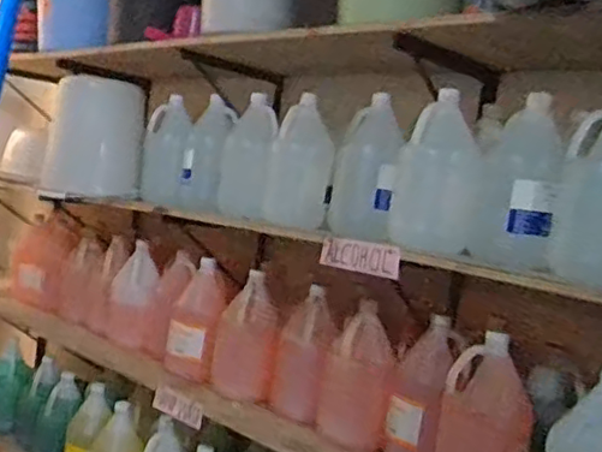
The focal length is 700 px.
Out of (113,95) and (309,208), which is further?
(113,95)

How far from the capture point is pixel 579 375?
1351mm

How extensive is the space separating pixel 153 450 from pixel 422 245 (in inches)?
36.16

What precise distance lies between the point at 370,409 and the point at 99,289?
104.3 centimetres

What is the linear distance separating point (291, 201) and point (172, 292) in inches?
17.97

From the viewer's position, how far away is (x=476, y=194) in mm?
1317

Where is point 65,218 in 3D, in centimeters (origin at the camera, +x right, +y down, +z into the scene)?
(-84.4, -2.8, 240.2)

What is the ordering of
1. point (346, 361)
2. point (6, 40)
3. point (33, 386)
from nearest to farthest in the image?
point (6, 40) → point (346, 361) → point (33, 386)

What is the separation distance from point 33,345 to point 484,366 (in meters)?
1.644

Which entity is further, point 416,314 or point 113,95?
point 113,95

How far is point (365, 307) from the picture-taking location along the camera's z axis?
152.7 cm

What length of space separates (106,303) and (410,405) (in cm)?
109.2

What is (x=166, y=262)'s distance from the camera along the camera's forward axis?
208.2cm

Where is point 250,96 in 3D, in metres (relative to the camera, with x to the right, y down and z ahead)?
(-0.137, -0.333, 1.803)

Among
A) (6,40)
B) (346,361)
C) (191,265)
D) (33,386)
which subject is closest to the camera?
(6,40)

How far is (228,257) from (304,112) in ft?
1.385

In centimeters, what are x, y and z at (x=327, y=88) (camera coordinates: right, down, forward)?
(6.3, -37.1, 191.0)

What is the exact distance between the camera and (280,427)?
5.117 ft

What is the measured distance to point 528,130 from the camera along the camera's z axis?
131.6 cm

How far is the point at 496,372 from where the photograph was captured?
1300 millimetres

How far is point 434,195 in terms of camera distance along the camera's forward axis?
4.461 feet

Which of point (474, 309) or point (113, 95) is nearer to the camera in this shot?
point (474, 309)

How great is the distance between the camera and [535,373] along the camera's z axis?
145.9 centimetres
